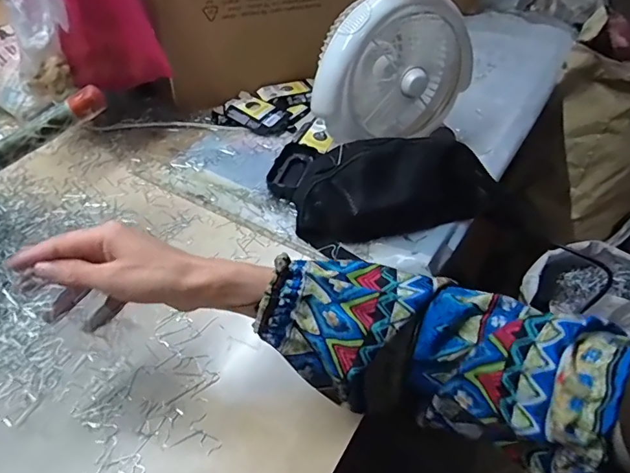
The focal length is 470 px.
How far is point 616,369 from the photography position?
0.276m

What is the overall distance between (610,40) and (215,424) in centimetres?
118.9

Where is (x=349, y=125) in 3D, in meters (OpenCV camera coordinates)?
(0.049, -0.159, 0.670)

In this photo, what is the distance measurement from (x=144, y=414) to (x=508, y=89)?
86.5 cm

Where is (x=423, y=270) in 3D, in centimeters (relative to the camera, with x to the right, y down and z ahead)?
(12.9, 4.1, 55.9)

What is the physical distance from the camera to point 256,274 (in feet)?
1.179

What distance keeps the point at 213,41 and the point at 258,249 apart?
381 millimetres

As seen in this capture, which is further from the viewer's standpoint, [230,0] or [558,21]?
[558,21]

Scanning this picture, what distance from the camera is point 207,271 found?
13.97 inches

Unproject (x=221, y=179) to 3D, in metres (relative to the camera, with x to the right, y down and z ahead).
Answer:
(-0.138, -0.083, 0.677)

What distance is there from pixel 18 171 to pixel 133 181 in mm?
169

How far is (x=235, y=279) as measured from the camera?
0.354 metres

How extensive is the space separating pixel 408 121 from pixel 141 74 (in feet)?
1.368

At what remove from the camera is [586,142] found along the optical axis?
106.5 cm

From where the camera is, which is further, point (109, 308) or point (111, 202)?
point (111, 202)

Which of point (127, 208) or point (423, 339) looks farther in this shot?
point (127, 208)

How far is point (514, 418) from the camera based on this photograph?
1.017ft

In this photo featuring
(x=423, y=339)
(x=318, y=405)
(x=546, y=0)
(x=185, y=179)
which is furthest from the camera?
(x=546, y=0)

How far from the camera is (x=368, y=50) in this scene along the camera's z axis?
0.642 metres

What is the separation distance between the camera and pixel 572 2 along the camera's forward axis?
1.212m

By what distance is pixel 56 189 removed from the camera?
0.637 m

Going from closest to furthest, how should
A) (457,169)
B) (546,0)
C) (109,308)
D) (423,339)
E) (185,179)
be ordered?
(423,339), (109,308), (457,169), (185,179), (546,0)

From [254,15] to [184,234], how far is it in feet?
1.282
